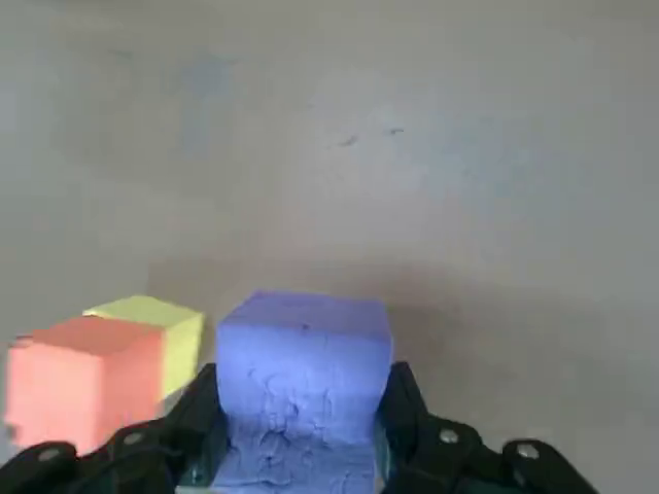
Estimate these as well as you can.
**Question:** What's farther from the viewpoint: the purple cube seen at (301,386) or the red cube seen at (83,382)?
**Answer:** The red cube.

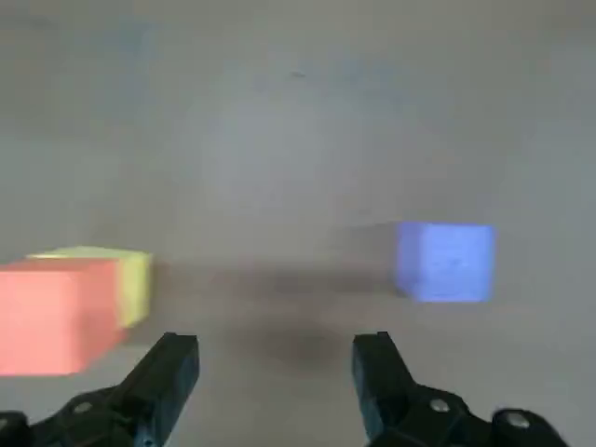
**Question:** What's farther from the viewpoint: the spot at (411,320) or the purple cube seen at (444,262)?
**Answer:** The spot at (411,320).

